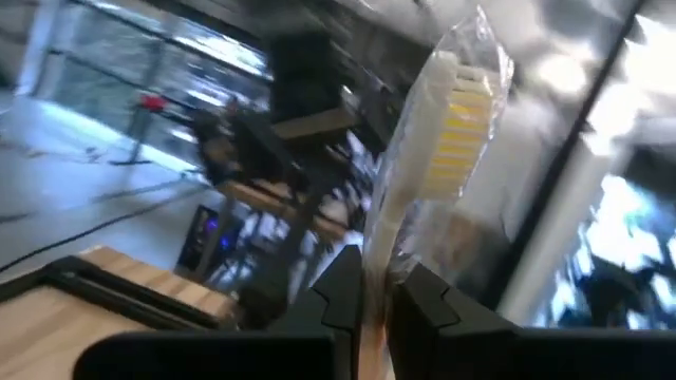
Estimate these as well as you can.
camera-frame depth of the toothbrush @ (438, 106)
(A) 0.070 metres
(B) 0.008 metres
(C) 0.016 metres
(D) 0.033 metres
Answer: A
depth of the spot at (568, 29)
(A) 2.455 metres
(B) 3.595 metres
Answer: A
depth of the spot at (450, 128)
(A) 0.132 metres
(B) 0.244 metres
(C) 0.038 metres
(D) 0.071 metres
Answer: D
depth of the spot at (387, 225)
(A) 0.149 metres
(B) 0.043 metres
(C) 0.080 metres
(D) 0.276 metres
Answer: C
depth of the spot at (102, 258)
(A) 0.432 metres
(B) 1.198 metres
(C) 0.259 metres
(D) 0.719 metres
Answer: D
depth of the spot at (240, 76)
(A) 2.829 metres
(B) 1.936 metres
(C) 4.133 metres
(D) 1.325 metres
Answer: C
